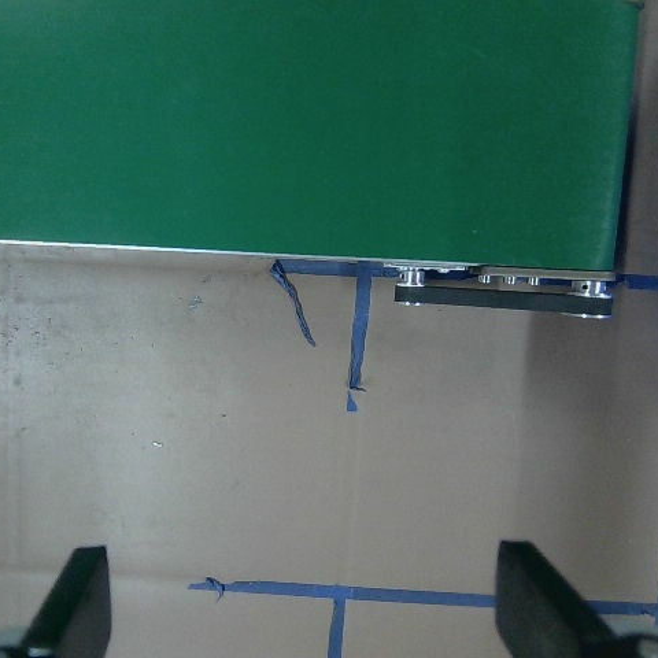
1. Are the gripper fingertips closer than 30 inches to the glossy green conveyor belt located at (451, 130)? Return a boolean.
True
